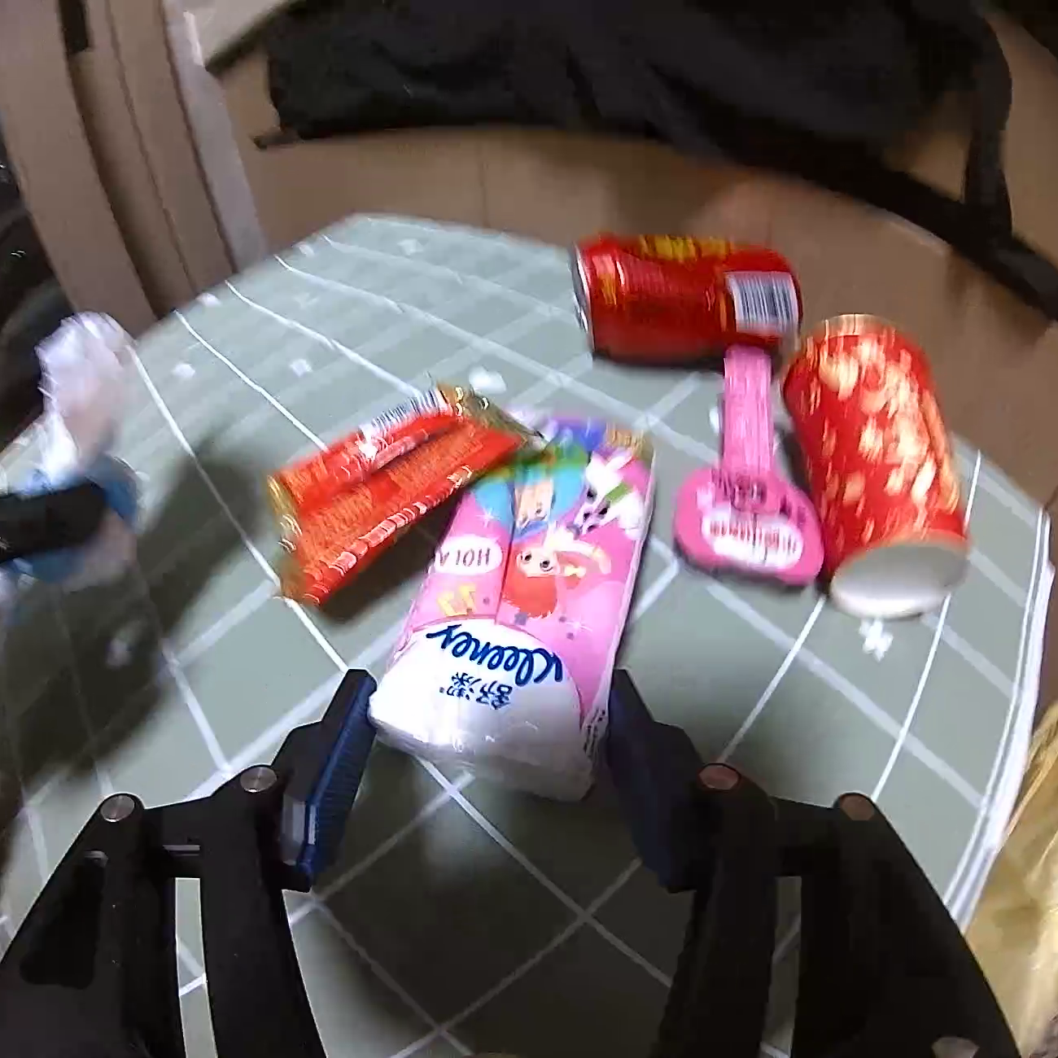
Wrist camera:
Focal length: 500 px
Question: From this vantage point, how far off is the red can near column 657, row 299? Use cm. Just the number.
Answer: 17.9

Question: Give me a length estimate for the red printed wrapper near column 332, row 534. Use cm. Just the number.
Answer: 7.7

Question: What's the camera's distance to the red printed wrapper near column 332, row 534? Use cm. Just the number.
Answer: 13.6

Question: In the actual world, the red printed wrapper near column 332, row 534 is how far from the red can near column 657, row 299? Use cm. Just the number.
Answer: 15.7

